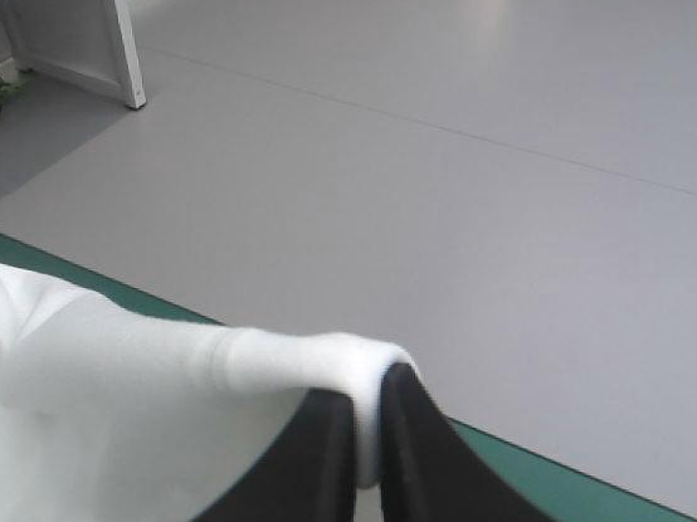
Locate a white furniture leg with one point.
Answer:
(125, 40)

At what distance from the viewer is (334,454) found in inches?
3.43

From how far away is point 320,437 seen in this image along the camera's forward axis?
3.54 inches

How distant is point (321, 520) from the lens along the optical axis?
0.235 feet

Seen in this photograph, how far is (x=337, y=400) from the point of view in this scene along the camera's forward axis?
0.101 m
